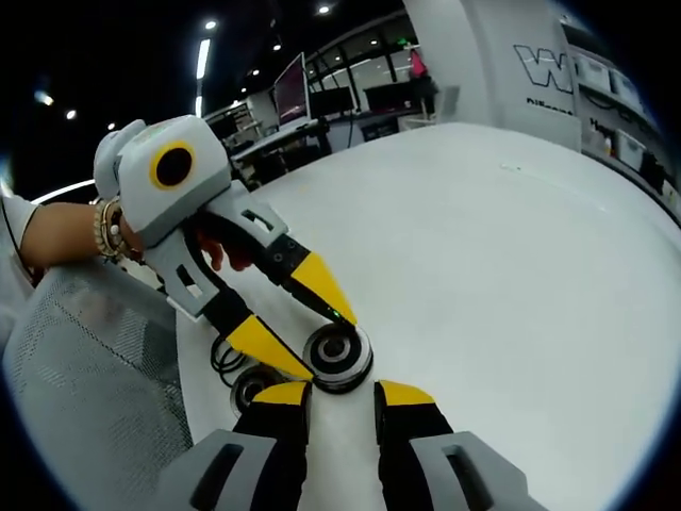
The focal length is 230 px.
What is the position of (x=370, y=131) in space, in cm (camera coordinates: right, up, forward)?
(25.7, 129.7, 181.1)

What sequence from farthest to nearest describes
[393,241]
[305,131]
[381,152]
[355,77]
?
[355,77], [305,131], [381,152], [393,241]

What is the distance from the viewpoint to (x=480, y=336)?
4.92 inches

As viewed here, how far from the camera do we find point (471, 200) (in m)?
0.25

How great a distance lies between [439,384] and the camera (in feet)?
0.36

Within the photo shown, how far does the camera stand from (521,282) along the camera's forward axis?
143 mm

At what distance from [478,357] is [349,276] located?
4.92 inches

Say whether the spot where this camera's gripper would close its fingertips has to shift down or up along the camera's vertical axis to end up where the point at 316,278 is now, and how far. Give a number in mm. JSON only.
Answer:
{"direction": "up", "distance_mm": 57}

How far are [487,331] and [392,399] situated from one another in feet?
0.30

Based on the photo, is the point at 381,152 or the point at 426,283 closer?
the point at 426,283

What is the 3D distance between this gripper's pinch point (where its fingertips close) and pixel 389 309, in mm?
58

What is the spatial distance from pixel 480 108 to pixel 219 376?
86.46 inches

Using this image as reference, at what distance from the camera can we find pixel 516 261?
160 millimetres

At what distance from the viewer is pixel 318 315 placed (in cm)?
17.3

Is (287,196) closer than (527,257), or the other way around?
(527,257)

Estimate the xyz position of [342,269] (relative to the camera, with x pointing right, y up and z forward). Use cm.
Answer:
(-0.1, 0.0, 20.8)

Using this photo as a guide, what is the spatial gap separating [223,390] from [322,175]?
435 mm

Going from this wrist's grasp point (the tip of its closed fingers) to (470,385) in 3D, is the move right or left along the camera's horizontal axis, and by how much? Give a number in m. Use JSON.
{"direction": "right", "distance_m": 0.071}

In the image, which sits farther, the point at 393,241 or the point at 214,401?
the point at 393,241

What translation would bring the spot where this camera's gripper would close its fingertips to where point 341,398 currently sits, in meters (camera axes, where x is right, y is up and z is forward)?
(-0.005, -0.015, -0.005)

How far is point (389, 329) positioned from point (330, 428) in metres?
0.08

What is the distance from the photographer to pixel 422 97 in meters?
1.69

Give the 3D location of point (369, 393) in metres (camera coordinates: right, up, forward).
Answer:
(0.016, -0.073, 0.119)

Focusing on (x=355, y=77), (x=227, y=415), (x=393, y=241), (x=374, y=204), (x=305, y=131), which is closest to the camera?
(x=227, y=415)

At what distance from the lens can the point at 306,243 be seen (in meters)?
0.26

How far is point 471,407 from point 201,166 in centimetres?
20.7

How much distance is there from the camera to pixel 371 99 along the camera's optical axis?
101.08 inches
